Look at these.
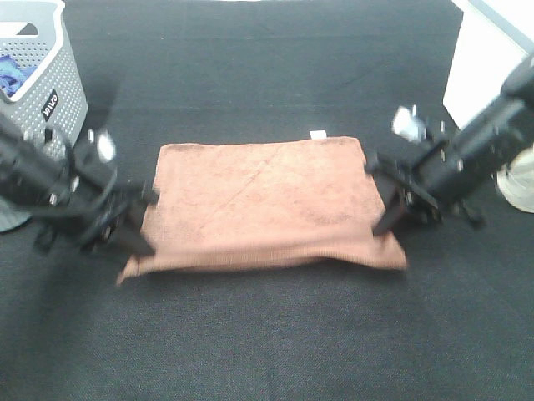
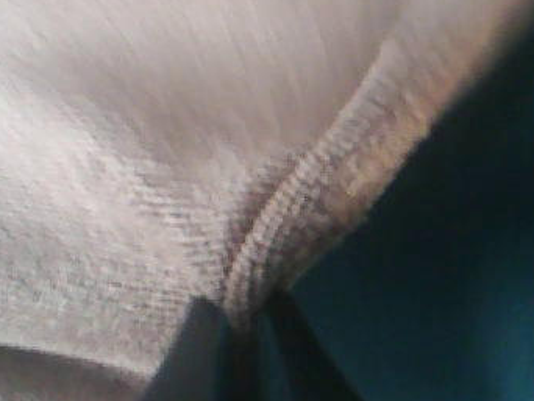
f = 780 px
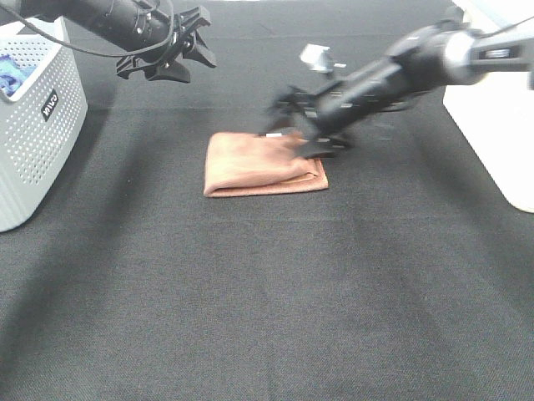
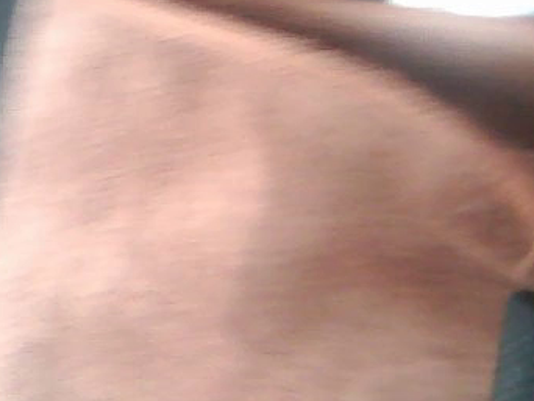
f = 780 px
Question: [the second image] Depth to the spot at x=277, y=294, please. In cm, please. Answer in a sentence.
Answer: By my estimate, the spot at x=277, y=294 is 11.8 cm from the camera.

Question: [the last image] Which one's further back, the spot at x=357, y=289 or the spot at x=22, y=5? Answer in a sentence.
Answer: Comparing the spot at x=357, y=289 with the spot at x=22, y=5, the object at greater depth is the spot at x=22, y=5.

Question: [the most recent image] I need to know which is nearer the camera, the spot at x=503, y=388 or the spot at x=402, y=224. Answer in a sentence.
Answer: The nearer to the camera, of the spot at x=503, y=388 and the spot at x=402, y=224, is the spot at x=503, y=388.

